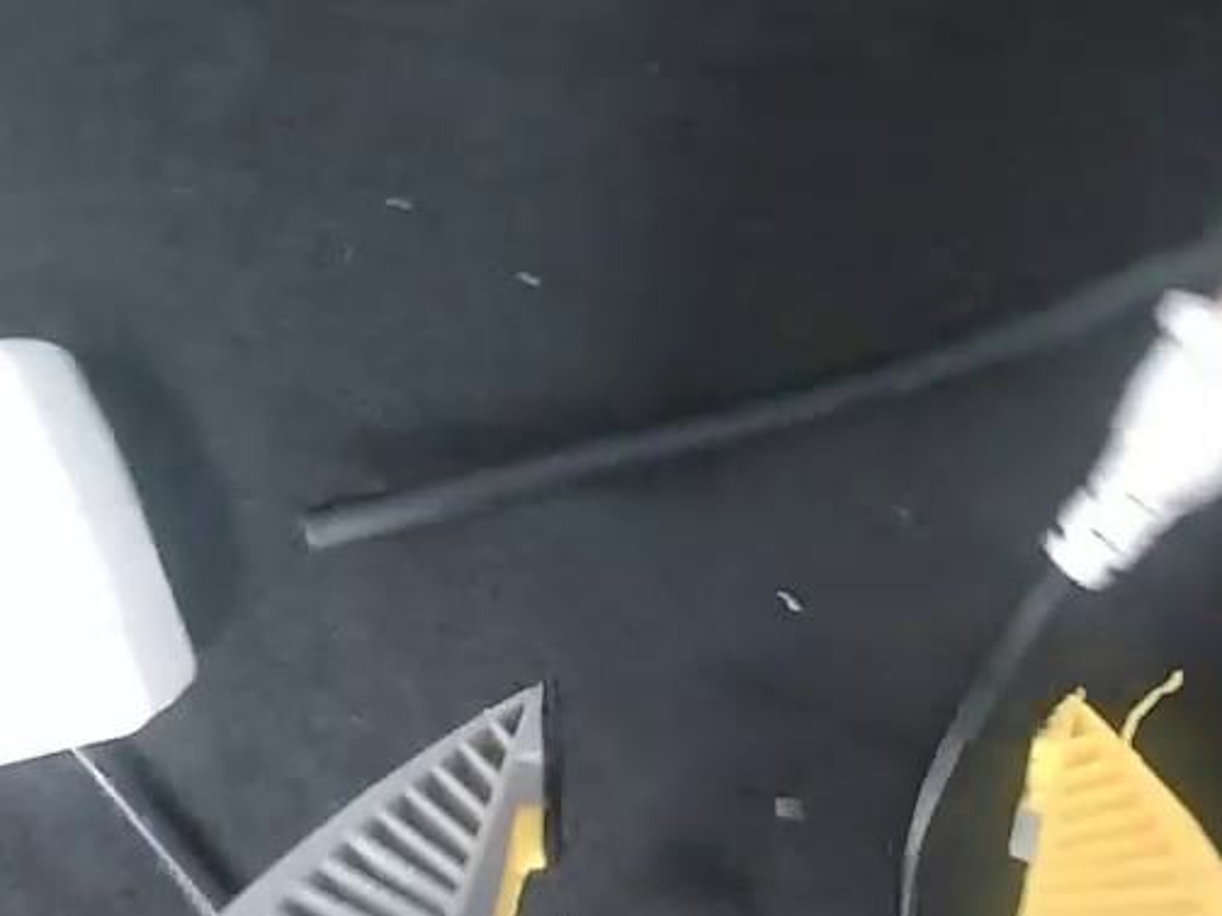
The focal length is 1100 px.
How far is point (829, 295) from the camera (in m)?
0.144
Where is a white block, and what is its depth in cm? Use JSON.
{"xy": [30, 572], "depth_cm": 13.5}
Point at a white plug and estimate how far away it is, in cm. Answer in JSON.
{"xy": [1203, 402], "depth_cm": 14.8}
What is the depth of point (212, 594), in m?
0.157
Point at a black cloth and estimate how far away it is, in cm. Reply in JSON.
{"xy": [722, 195], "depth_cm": 14.0}
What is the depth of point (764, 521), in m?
0.154
